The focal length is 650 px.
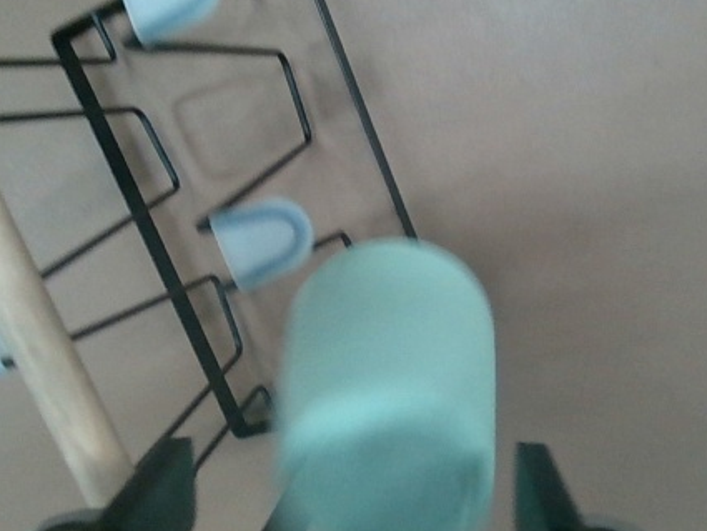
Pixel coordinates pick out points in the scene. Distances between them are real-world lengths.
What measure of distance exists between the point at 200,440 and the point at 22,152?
184 mm

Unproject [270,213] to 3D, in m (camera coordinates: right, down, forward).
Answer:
(-0.022, -0.014, 0.172)

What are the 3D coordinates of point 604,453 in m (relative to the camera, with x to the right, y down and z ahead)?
(0.129, 0.096, 0.325)

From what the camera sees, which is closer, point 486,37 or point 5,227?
point 5,227

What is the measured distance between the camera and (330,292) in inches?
8.68

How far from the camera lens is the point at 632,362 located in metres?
0.309

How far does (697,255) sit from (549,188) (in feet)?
0.247

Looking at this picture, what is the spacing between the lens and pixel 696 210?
0.926ft

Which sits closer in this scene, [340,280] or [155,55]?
[340,280]

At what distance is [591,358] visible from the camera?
313mm

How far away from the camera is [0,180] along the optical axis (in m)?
0.359

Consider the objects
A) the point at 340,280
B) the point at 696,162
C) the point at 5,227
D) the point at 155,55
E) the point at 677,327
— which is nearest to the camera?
the point at 5,227

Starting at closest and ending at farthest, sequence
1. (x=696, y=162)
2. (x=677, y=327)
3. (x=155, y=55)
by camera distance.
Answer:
(x=696, y=162) < (x=677, y=327) < (x=155, y=55)

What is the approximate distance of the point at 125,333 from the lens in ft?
1.211

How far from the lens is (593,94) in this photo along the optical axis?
0.912 feet

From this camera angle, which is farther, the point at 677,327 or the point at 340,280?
the point at 677,327

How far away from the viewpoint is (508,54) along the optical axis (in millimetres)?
281

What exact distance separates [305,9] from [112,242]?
161mm

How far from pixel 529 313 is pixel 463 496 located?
6.19 inches

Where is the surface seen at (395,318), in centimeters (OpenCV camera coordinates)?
(1.3, 1.6, 19.7)

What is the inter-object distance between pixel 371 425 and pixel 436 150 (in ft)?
0.540

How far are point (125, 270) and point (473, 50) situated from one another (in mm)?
216

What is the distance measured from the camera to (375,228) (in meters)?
0.318
